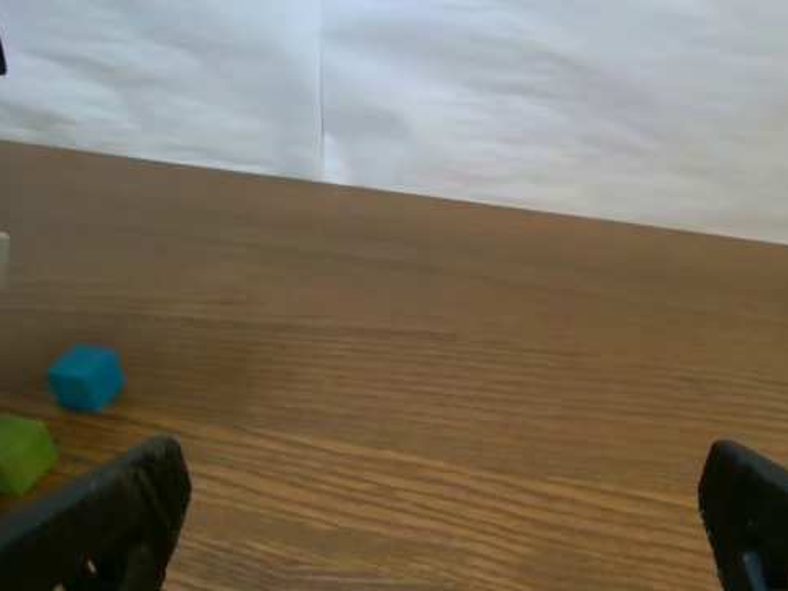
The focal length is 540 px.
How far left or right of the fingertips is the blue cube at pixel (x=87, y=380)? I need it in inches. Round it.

8 in to the left

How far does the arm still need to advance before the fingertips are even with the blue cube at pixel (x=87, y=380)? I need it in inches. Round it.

7 in

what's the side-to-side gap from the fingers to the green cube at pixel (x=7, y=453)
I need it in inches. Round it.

8 in to the left

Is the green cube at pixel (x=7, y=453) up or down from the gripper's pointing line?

down

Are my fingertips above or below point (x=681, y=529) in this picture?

above

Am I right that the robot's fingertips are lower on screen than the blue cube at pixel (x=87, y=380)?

yes

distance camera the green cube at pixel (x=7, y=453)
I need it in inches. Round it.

10 in

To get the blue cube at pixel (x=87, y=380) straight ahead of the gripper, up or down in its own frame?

down

